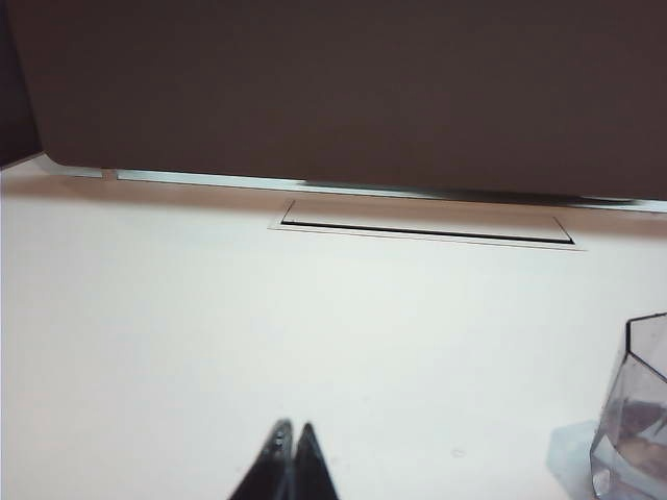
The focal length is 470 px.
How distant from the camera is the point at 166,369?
1.206 ft

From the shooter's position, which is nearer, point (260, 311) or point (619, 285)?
point (260, 311)

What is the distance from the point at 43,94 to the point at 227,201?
12.62 inches

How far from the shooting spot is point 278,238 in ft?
1.936

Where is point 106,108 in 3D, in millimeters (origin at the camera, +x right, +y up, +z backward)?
(-351, 213, -710)

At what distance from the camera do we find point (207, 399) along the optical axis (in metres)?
0.339

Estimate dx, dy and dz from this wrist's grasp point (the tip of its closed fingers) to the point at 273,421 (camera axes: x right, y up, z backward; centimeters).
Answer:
(-3.7, -7.8, -22.7)

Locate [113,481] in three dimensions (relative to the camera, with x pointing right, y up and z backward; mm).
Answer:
(-134, -135, -278)

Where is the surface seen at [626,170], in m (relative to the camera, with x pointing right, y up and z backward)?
(0.396, 0.113, -0.662)

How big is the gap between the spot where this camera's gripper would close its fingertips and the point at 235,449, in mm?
231

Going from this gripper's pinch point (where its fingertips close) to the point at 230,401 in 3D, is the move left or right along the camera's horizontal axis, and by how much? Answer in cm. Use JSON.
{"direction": "left", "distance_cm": 7.0}

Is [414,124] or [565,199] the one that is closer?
[414,124]

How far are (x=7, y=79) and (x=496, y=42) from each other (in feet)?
2.541

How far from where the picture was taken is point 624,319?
443mm

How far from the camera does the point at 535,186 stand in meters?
0.690

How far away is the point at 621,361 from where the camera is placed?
23.7 centimetres

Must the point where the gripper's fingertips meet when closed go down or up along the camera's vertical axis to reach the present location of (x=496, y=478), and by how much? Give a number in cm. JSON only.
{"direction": "down", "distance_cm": 9.9}

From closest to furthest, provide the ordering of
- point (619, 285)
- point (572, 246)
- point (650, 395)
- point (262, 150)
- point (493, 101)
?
point (650, 395) < point (619, 285) < point (572, 246) < point (493, 101) < point (262, 150)

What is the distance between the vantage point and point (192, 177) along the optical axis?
2.523ft

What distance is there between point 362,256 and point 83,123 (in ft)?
1.628

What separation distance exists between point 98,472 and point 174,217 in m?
0.411

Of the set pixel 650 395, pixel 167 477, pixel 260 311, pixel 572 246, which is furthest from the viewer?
pixel 572 246

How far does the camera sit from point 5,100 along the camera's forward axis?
81.0 cm

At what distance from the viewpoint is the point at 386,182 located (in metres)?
0.715

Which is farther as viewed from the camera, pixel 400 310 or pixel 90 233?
pixel 90 233

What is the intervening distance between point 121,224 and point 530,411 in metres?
0.528

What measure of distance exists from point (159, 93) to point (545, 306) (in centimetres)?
58.6
